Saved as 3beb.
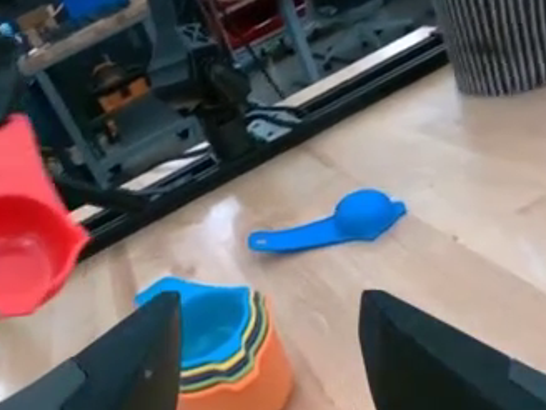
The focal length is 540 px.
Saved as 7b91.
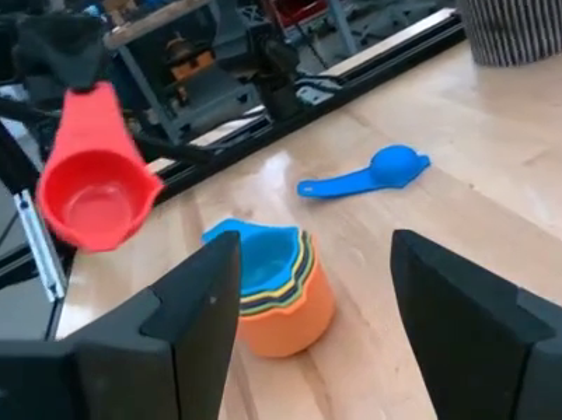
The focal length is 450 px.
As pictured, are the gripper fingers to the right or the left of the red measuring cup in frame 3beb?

right

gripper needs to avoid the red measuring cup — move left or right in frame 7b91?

right

